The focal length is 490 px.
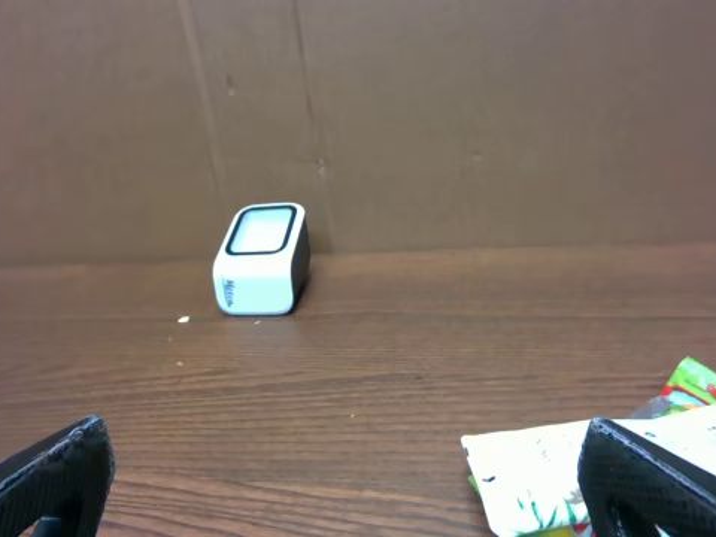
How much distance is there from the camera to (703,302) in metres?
0.453

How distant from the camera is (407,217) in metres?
0.644

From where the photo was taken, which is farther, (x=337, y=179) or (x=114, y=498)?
(x=337, y=179)

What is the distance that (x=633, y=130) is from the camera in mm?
555

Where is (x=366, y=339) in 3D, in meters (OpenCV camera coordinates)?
(0.007, 0.067, 0.461)

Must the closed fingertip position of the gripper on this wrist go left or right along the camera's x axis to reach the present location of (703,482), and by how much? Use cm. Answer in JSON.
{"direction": "right", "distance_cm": 5.1}

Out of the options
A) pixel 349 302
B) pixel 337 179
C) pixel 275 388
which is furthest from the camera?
pixel 337 179

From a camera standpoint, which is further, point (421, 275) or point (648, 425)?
point (421, 275)

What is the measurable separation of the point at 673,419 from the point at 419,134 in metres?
0.420

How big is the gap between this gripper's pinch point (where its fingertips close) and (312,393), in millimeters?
314

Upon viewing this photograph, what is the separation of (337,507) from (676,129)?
1.762ft

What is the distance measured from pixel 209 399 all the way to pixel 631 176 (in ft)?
1.724

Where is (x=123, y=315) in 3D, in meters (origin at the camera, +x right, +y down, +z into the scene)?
(-0.280, 0.056, 0.566)

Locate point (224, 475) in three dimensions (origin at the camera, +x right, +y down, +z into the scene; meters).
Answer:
(-0.092, 0.143, 0.330)

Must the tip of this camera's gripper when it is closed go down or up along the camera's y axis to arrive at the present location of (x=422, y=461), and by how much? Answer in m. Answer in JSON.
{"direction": "down", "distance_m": 0.094}

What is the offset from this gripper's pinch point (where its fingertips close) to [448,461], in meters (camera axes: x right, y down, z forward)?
(0.062, 0.093, 0.226)

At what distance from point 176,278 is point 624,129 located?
0.583 m

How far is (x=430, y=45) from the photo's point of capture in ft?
1.825

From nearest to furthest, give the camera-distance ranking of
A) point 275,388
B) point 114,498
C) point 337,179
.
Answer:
1. point 114,498
2. point 275,388
3. point 337,179

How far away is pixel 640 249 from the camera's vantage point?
0.562 metres

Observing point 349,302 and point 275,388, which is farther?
point 349,302

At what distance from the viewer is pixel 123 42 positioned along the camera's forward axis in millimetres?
613

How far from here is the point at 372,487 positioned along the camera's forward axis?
31.0 centimetres

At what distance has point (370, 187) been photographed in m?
0.637

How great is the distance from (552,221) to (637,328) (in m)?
0.217

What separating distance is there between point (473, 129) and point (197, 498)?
485 millimetres

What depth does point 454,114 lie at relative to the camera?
1.909ft
